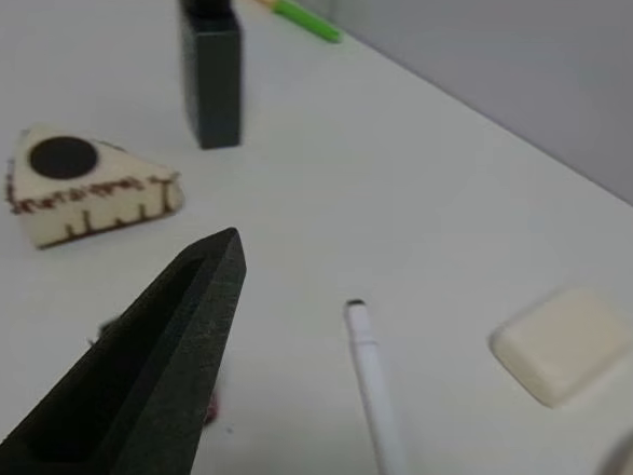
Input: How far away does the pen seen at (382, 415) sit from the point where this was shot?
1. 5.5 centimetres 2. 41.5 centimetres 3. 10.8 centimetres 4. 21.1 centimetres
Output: 2
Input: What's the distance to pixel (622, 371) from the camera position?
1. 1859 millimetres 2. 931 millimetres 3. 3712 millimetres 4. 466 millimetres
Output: 4
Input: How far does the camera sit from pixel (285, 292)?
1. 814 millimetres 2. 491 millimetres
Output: 2
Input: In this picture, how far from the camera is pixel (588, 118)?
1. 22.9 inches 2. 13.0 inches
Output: 1
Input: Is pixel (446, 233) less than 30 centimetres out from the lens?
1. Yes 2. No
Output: 2
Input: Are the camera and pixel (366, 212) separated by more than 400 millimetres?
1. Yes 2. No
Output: 1
